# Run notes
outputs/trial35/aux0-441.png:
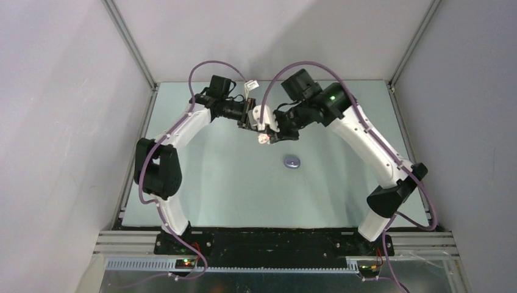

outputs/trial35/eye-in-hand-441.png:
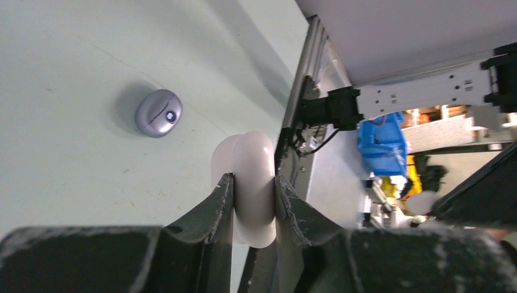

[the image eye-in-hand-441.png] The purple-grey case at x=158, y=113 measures 0.047 m across.
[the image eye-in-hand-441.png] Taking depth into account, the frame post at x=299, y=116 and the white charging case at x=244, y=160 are 0.466 m apart.
